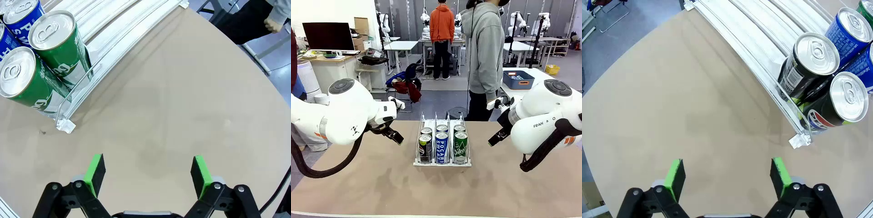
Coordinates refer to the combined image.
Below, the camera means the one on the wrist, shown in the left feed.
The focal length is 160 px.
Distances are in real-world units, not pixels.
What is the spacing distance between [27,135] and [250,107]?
452mm

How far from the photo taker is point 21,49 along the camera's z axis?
0.118 m

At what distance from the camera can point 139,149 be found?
262 millimetres

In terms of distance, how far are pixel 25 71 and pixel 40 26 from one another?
0.163 feet

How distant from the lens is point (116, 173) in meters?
0.251

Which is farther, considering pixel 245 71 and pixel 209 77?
pixel 245 71

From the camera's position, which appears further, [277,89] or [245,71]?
[277,89]

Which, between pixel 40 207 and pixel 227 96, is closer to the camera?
pixel 40 207

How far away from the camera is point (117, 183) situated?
249 mm

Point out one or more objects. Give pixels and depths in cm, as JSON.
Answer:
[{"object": "green cans", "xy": [59, 46], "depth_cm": 12.9}]

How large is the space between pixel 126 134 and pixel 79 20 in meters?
0.245

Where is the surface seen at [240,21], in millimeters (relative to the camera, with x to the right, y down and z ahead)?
(543, -521, 717)

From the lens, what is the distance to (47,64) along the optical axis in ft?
0.511

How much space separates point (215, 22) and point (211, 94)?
3.816ft

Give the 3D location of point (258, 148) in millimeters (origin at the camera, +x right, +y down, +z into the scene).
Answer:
(253, 80, 297)

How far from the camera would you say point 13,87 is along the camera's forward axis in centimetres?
11.5

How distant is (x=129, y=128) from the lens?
0.265 metres

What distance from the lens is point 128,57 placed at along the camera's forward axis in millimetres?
281
